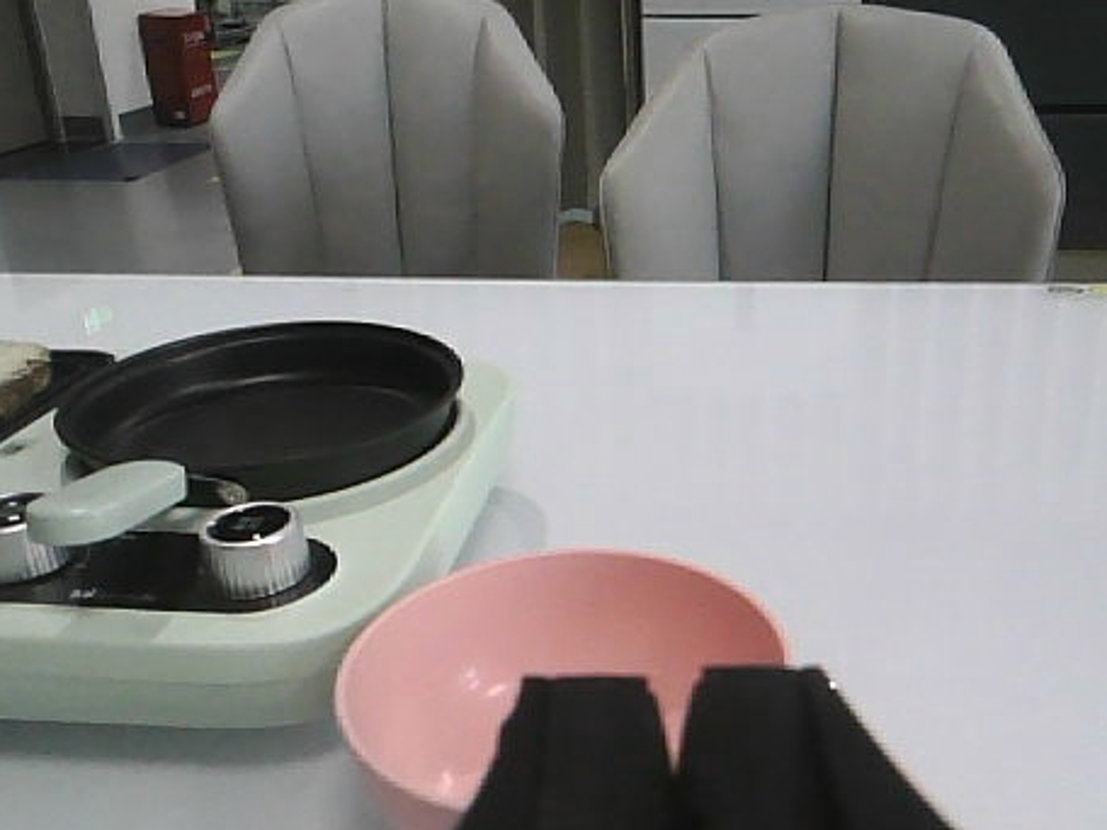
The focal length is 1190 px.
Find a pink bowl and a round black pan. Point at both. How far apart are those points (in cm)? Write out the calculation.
Pink bowl: pixel (428, 680), depth ≈ 37.6 cm
Round black pan: pixel (294, 408), depth ≈ 54.7 cm
Offset in the image plane ≈ 12.8 cm
Depth offset = 54.7 - 37.6 = 17.1 cm
Total distance = sqrt(offset in the image plane^2 + depth offset^2) = sqrt(12.8^2 + 17.1^2) = 21.4 cm
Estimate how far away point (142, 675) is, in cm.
37.3
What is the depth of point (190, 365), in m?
0.558
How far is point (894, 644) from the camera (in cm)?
45.8
